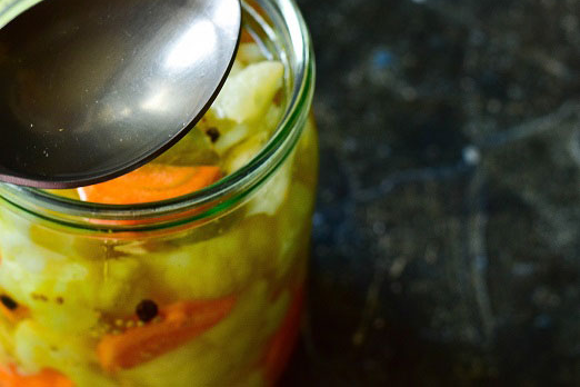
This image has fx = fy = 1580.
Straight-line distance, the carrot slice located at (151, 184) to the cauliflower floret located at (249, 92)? 3.1 cm.
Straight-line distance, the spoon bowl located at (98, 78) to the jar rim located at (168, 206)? 4.1 cm.
